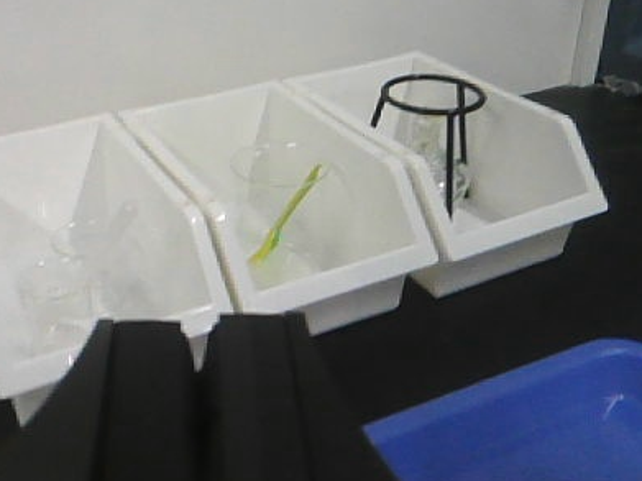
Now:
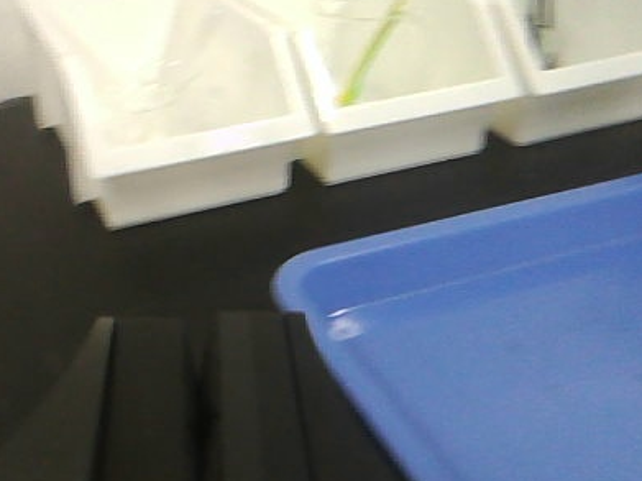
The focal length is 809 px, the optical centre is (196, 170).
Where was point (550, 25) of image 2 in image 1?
[465, 160]
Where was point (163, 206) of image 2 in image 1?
hidden
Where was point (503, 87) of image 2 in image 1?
[419, 255]
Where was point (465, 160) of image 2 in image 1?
[385, 317]
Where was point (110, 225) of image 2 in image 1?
[22, 423]
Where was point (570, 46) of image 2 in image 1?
[484, 183]
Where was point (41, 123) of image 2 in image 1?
out of view
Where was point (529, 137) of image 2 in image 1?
[447, 289]
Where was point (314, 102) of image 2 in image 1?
[235, 289]
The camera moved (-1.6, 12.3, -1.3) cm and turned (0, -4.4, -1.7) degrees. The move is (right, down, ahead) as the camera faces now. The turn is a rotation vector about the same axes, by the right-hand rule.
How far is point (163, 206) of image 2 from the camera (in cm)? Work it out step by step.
Match in image 1: hidden, so can't triangulate
Depth ≈ 54.1 cm
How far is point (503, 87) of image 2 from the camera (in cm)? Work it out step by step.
Match in image 1: (419, 255)
Lens distortion: small
Corrected for the turn = (419, 255) rotated by (0, 4.4, 1.7) degrees = (485, 265)
Shift in y = 265 - 87 = 178 px
Pixels from centre = 265 - 170 = 95 px
Depth = (focal length * move down - pixels from centre * move ahead) / shift = (809 * 12.3 - 95 * (-1.3)) / 178 = (9950.7 - (-123.5)) / 178 = 10074.2 / 178 = 56.6 cm
